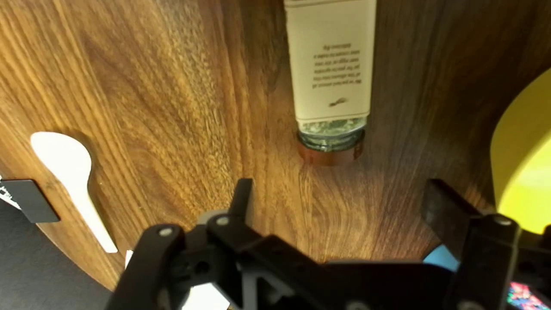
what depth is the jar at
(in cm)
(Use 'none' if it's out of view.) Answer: 15.9 centimeters
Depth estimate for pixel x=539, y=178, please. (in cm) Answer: 26.1 centimeters
